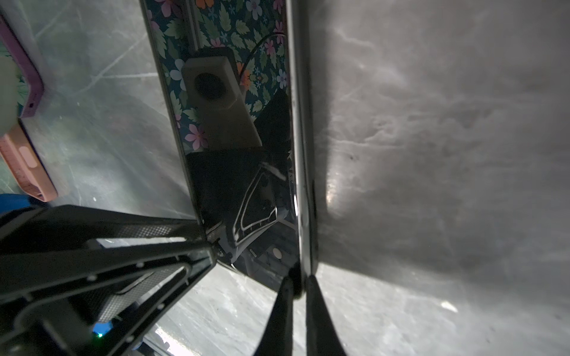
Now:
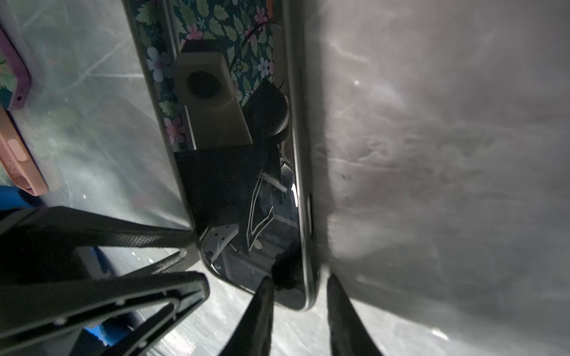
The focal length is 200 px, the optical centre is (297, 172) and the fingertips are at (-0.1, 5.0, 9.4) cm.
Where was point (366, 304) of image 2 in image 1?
[377, 281]
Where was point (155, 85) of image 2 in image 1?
[169, 83]
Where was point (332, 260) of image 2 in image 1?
[342, 241]
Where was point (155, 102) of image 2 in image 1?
[168, 99]
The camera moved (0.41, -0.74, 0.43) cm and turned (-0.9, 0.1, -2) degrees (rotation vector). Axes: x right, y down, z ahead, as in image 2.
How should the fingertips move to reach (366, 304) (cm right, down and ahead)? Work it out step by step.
Match in image 1: (377, 281)
Lens distortion: small
Corrected for the turn = (377, 281) rotated by (0.9, -0.1, 2) degrees = (372, 280)
Parallax in y = 280 - 304 = -24 px
Pixels from centre = 280 - 172 = 108 px
Depth = (focal length × move down - pixels from centre × move ahead) / parallax = (200 × (-0.74) - 108 × 0.43) / (-24) = (-148 - 46.44) / (-24) = -194.44 / (-24) = 8.1 cm
Right of the camera ≈ 2.8 cm
Down from the camera ≈ 5.0 cm
From the fingertips = (right, down, depth) - fingertips = (2.8, 5.0, 8.1) - (-0.1, 5.0, 9.4) = (2.9, 0.0, -1.3) cm
Between the fingers? maybe
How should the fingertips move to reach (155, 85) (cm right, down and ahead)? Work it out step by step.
Match in image 1: (169, 83)
Lens distortion: small
Corrected for the turn = (169, 83) rotated by (0.9, -0.1, 2) degrees = (171, 75)
Parallax in x = 171 - 155 = 16 px
Pixels from centre = 171 - 297 = -126 px
Depth = (focal length × move right - pixels from centre × move ahead) / parallax = (200 × 0.41 - (-126) × 0.43) / 16 = (82 - (-54.18)) / 16 = 136.18 / 16 = 8.5 cm
Right of the camera ≈ -6.1 cm
Down from the camera ≈ -3.5 cm
From the fingertips = (right, down, depth) - fingertips = (-6.1, -3.5, 8.5) - (-0.1, 5.0, 9.4) = (-6.0, -8.5, -0.9) cm
Between the fingers? no
